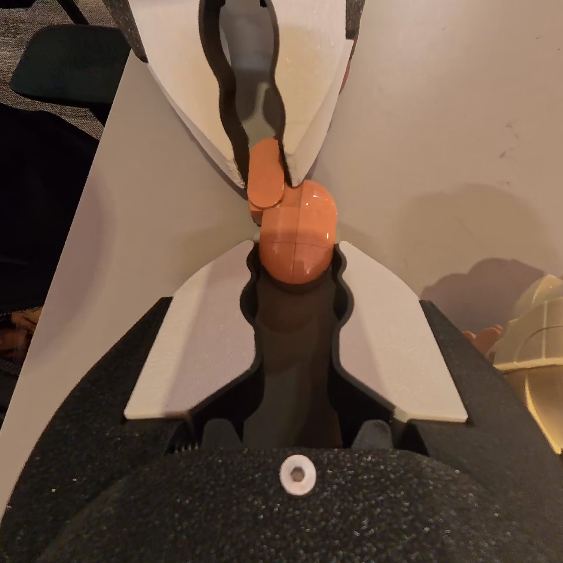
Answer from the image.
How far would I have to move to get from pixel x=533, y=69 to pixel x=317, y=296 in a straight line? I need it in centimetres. About 18.1 centimetres, straight-line.
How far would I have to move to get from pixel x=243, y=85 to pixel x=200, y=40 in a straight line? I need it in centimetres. About 8.7 centimetres, straight-line.
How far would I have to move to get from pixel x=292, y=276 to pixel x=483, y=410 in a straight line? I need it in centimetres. About 7.6 centimetres, straight-line.
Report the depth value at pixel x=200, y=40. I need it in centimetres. Estimated at 9.6 centimetres.
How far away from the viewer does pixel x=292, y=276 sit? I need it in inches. Close to 4.8 inches.
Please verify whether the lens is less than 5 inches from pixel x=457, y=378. Yep.
